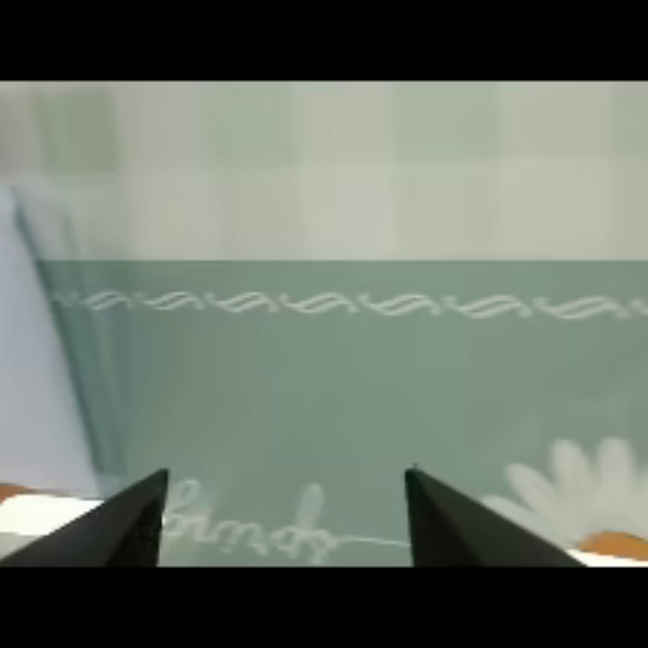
I need to know if the point at (591,282) is closer than 0.39 m to the camera.
Yes
I'm checking: the point at (484,403) further than 0.7 m from the camera?
No
How far does the point at (108,525) lie from the point of view of this shot? Tell me briefly.
The depth is 0.151 m.
